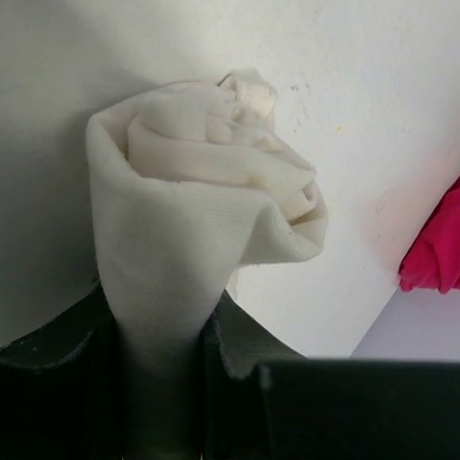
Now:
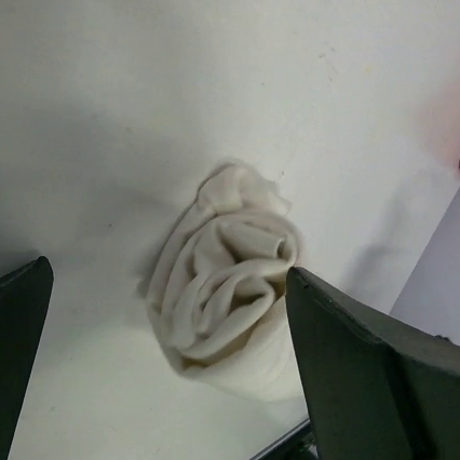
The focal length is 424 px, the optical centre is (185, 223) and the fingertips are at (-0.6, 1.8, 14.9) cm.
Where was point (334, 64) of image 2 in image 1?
[305, 105]
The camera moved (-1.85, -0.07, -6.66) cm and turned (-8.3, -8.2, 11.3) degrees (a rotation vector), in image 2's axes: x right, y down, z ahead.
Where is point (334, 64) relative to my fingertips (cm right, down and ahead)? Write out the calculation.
Same point in image 1: (305, 105)
Lens distortion: small
Without the rotation = (305, 105) rotated by (8.3, 8.2, -11.3) degrees = (347, -3)
Shift in y = -3 - 64 = -67 px
Pixels from centre = -3 - 223 = -226 px
Depth = (focal length * move down - pixels from centre * move ahead) / shift = (424 * (-0.07) - (-226) * (-6.66)) / (-67) = (-29.68 - 1505.16) / (-67) = -1534.84 / (-67) = 22.9 cm
Right of the camera = (x - centre x) * depth / focal length = (334 - 185) * 22.9 / 424 = 8.0 cm
Down from the camera = (y - centre y) * depth / focal length = (64 - 223) * 22.9 / 424 = -8.6 cm
From the fingertips = (right, down, depth) - fingertips = (8.0, -8.6, 22.9) - (-0.6, 1.8, 14.9) = (8.6, -10.4, 8.0) cm
If I closed now, would that point be between the fingertips? no
